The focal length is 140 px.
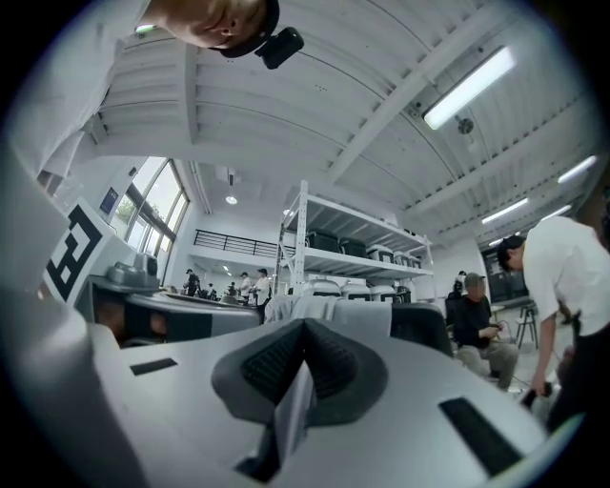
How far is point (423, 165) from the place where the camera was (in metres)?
1.63

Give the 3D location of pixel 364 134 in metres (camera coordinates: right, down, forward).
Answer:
(0.649, -1.215, 1.302)

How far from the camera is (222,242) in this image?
666.5 centimetres

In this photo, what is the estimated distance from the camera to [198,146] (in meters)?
1.32

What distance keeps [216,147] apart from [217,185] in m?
4.93

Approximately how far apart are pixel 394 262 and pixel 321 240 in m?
0.92

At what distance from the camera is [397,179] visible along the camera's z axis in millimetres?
1986

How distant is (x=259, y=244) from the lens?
22.244 feet

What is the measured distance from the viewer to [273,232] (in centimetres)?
705.0

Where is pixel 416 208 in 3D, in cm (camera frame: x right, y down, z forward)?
(223.2, -73.7, 246.0)

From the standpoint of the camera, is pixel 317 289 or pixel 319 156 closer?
pixel 317 289

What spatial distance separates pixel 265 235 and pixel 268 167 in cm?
550.6

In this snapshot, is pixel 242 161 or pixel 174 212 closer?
pixel 242 161

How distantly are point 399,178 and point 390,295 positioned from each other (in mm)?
1844

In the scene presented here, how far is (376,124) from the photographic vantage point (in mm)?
1131

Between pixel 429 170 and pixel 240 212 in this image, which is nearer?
pixel 429 170

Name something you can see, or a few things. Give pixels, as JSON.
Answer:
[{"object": "garment", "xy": [324, 310]}, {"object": "chair", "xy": [421, 329]}]

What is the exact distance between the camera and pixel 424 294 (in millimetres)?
3915
